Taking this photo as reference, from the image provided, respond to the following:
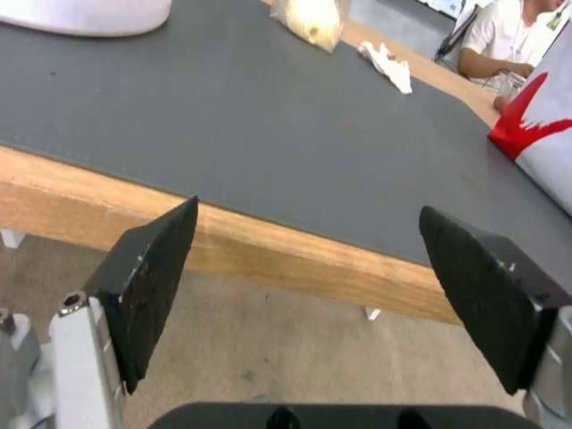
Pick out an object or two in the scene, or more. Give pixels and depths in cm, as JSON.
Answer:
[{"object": "grey mat", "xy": [251, 120], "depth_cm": 20.2}]

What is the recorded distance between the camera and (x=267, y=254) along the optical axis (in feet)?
0.461

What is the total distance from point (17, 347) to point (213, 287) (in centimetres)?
100.0

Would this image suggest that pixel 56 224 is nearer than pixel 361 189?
Yes

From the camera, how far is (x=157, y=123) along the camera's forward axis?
16.1 centimetres

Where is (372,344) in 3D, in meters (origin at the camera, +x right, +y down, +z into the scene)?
(0.342, 0.373, 1.133)

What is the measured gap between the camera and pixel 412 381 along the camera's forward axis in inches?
43.17

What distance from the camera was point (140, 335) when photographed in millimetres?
85

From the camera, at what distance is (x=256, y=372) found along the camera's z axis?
90.8 cm

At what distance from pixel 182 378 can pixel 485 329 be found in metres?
0.882

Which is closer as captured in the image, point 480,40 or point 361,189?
point 361,189

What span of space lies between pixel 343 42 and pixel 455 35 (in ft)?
6.568

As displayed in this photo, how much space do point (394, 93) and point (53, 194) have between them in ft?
1.251

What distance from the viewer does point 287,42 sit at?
0.351m

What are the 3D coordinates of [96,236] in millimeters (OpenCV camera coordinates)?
(-82, 6, 126)

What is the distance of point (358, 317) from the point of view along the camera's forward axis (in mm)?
1196

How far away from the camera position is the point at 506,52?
1.814 meters
